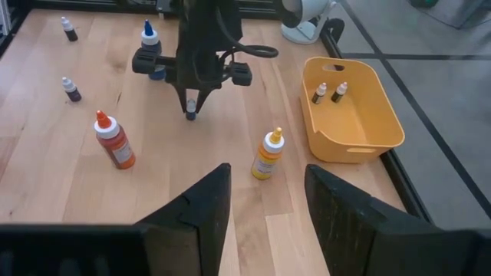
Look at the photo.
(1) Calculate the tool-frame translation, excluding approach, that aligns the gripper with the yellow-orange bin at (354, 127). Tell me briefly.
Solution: Move the gripper 20.7cm right and 10.3cm down.
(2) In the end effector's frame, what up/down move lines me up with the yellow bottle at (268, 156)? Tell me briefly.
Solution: You'd move 9.5cm down.
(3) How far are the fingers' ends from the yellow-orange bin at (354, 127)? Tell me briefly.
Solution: My estimate: 44.1cm.
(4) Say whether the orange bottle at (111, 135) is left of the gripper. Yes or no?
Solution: Yes
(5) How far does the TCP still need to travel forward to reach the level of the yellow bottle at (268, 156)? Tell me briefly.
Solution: Roughly 22.3cm.
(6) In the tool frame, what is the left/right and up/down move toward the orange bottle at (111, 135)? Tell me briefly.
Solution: You'd move 18.5cm left and 5.7cm down.
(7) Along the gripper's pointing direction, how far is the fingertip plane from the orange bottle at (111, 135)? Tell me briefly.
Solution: About 20.6cm.
